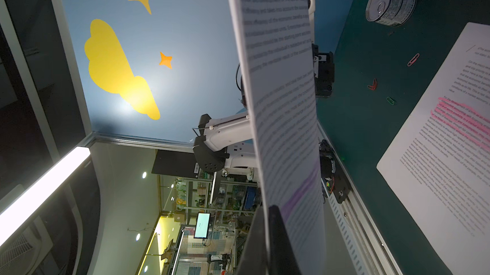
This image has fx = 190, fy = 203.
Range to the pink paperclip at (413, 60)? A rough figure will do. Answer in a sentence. It's about 15 in away.
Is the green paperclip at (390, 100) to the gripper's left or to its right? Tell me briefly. Right, that's it.
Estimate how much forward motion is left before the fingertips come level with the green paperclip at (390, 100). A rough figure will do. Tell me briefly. About 13 in along the axis.
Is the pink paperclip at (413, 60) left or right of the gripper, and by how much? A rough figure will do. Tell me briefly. Probably 12 in to the right.
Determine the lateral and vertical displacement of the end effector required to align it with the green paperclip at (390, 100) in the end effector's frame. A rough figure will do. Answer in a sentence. Move 11 in to the right and 3 in down.
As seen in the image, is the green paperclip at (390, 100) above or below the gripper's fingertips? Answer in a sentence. In the image, the green paperclip at (390, 100) is above the gripper's fingertips.
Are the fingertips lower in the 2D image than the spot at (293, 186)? Yes.
